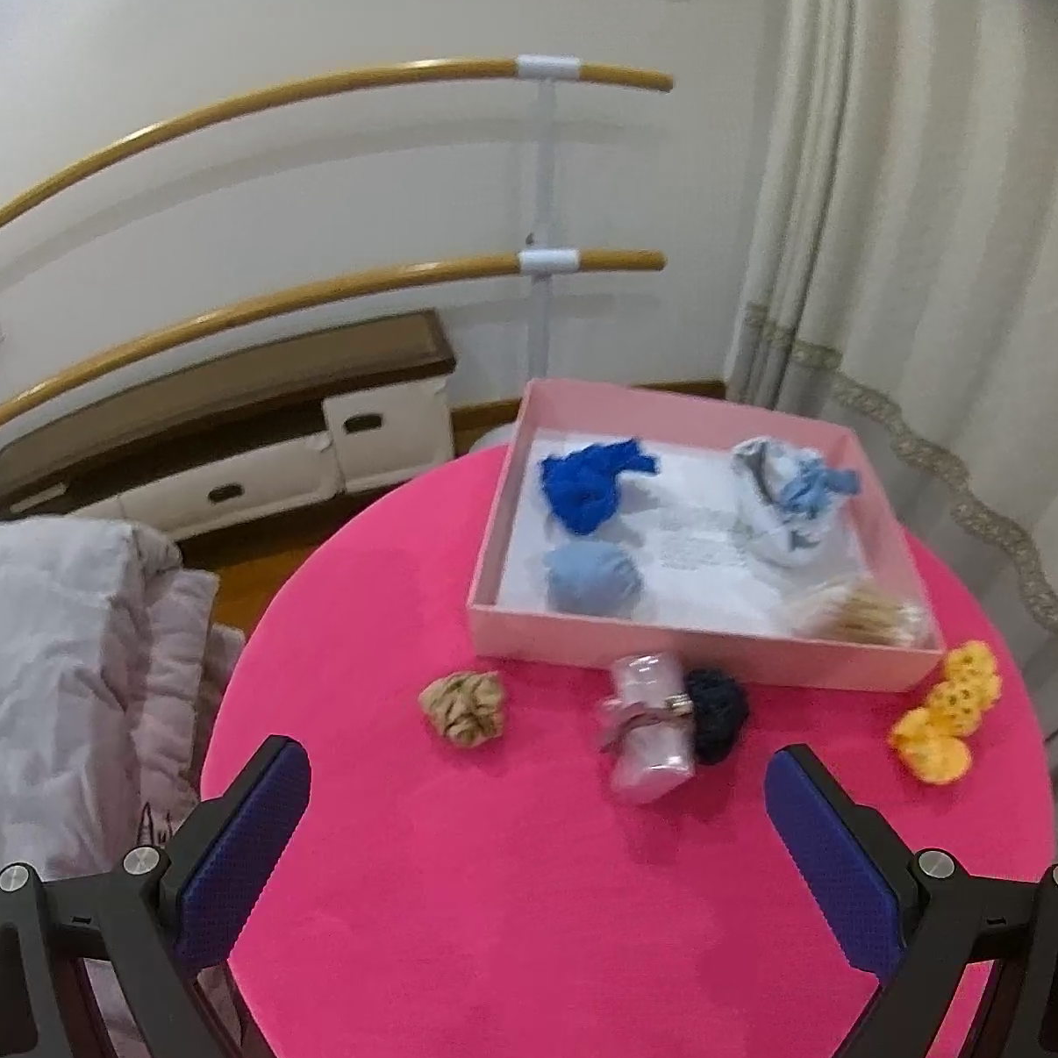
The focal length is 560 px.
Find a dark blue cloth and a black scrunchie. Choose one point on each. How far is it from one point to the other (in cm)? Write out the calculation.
Dark blue cloth: pixel (586, 489), depth ~ 38.7 cm
Black scrunchie: pixel (719, 715), depth ~ 26.3 cm
Offset in the image plane ~ 14.2 cm
Depth offset = 38.7 - 26.3 = 12.4 cm
Total distance = sqrt(offset in the image plane**2 + depth offset**2) = sqrt(14.2**2 + 12.4**2) = 18.9 cm
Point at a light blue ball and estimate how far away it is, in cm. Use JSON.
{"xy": [590, 579], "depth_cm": 33.6}
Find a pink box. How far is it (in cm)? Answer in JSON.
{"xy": [696, 656], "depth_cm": 29.4}
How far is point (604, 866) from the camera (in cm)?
25.4
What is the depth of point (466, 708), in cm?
28.6
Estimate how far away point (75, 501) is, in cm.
104.7
